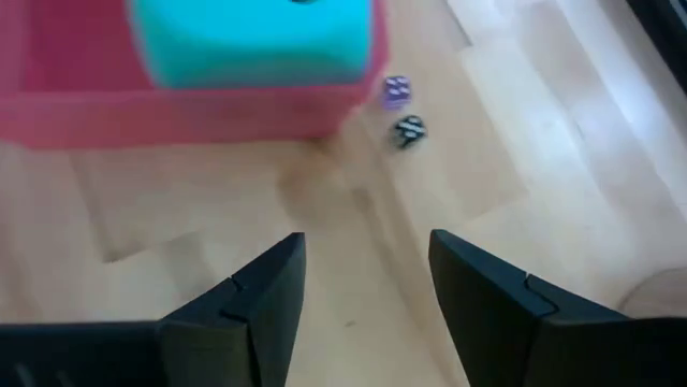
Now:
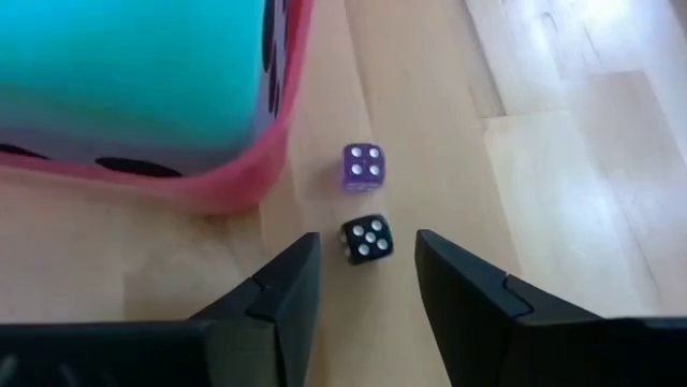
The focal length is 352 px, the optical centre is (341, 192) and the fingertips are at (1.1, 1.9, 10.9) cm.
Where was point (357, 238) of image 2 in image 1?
[403, 128]
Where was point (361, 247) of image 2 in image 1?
[406, 133]
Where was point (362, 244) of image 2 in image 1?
[406, 131]
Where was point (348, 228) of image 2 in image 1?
[396, 124]
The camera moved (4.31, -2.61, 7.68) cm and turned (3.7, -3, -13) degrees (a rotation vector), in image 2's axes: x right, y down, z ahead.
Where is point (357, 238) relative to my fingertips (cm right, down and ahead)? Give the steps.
Match in image 1: (403, 128)
Lens distortion: small
With the camera's turn undone = (403, 128) rotated by (-3.7, 3, 13) degrees = (432, 168)
Disparity in x = 432 - 357 = 75 px
Pixels from centre = 432 - 341 = 91 px
Depth = (focal length × move right - pixels from centre × move ahead) / disparity = (352 × 4.31 - 91 × 7.68) / 75 = (1517.12 - 698.88) / 75 = 818.24 / 75 = 10.9 cm
Right of the camera = (x - centre x) × depth / focal length = (357 - 341) × 10.9 / 352 = 0.5 cm
Down from the camera = (y - centre y) × depth / focal length = (238 - 192) × 10.9 / 352 = 1.4 cm
From the fingertips = (right, down, depth) - fingertips = (0.5, 1.4, 10.9) - (1.1, 1.9, 10.9) = (-0.6, -0.5, 0.0) cm
Between the fingers? yes
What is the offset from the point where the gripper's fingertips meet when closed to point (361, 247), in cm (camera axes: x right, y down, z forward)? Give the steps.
Match in image 1: (406, 133)
Lens distortion: small
With the camera's turn undone = (406, 133) rotated by (-3.7, 3, 13) degrees = (434, 174)
Disparity in x = 434 - 361 = 73 px
Pixels from centre = 434 - 341 = 93 px
Depth = (focal length × move right - pixels from centre × move ahead) / disparity = (352 × 4.31 - 93 × 7.68) / 73 = (1517.12 - 714.24) / 73 = 802.88 / 73 = 11.0 cm
Right of the camera = (x - centre x) × depth / focal length = (361 - 341) × 11.0 / 352 = 0.6 cm
Down from the camera = (y - centre y) × depth / focal length = (247 - 192) × 11.0 / 352 = 1.7 cm
From the fingertips = (right, down, depth) - fingertips = (0.6, 1.7, 11.0) - (1.1, 1.9, 10.9) = (-0.5, -0.2, 0.1) cm
Between the fingers? yes
